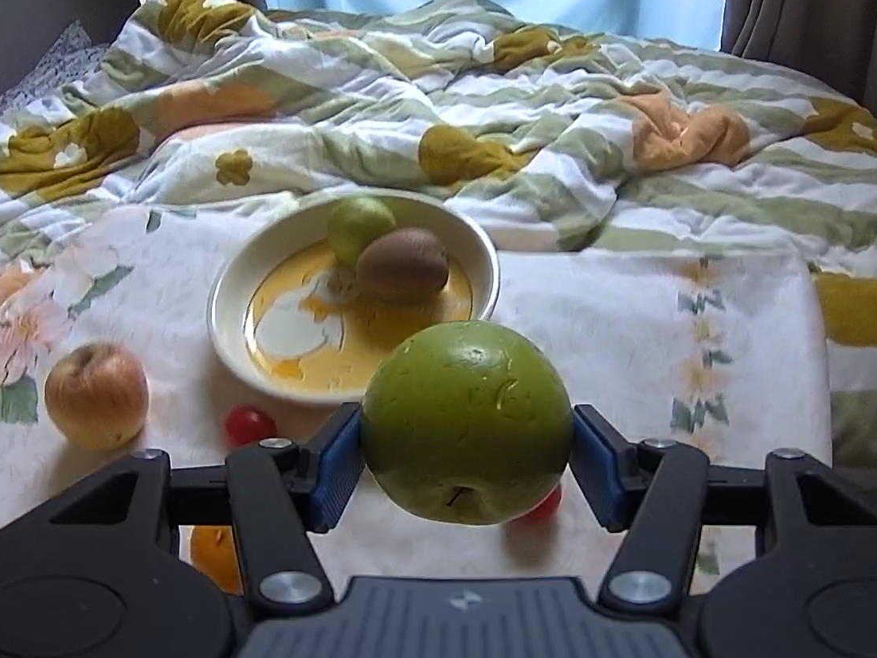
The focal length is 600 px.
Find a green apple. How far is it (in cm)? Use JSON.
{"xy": [465, 416], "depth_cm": 11.4}
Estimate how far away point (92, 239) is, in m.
0.493
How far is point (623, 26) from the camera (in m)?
1.408
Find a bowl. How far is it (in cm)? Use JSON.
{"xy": [293, 243], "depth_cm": 44.0}
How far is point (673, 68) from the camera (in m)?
1.066
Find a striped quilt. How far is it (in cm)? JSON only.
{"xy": [563, 139], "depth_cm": 78.8}
